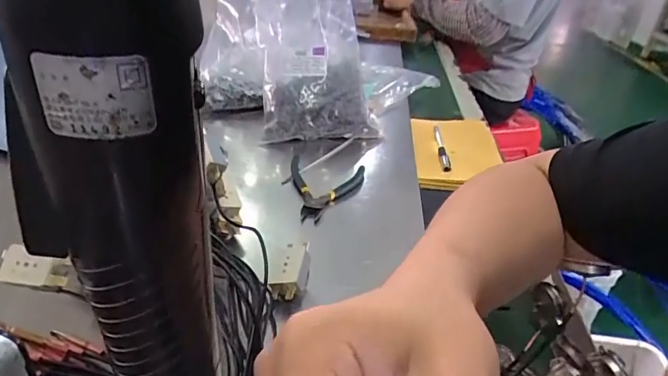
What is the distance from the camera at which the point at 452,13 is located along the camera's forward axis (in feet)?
4.61

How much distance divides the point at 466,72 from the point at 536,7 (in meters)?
0.27

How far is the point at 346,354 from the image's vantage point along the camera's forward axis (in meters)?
0.14

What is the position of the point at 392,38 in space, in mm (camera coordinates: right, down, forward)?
(149, -384, 1206)

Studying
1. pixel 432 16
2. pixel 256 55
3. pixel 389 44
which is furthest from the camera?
pixel 432 16

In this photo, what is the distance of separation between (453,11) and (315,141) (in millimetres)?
948

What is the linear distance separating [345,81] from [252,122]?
0.16m

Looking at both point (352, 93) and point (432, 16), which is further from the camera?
point (432, 16)

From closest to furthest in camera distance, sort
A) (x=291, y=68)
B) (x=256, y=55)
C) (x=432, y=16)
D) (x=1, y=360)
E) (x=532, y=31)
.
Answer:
1. (x=1, y=360)
2. (x=291, y=68)
3. (x=256, y=55)
4. (x=532, y=31)
5. (x=432, y=16)

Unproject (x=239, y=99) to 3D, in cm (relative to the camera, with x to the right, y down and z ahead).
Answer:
(-15.0, -14.0, 74.6)

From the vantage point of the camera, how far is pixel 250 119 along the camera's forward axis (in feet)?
2.42

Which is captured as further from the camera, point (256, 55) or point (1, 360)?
point (256, 55)

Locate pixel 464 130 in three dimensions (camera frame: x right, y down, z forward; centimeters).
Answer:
(21.8, -9.6, 78.6)

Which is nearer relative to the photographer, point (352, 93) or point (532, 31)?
point (352, 93)

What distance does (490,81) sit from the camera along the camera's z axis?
145.8 cm

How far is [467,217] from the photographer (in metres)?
0.30

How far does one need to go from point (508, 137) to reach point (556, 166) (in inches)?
49.88

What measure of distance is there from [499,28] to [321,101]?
91.1 cm

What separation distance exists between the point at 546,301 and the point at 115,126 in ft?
1.16

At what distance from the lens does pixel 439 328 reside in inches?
6.48

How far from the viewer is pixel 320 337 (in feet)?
0.48

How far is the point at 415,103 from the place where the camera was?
2.809 feet

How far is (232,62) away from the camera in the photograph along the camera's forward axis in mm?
760
